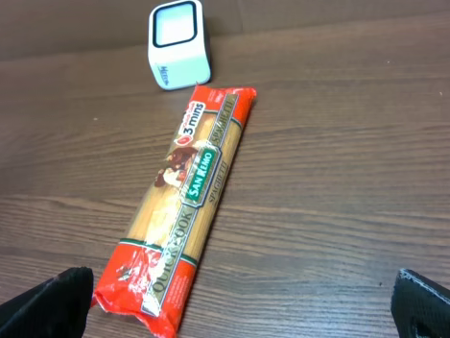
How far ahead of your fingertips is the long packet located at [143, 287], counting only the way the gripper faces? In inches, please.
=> 5.0 in
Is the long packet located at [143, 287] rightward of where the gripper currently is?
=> No
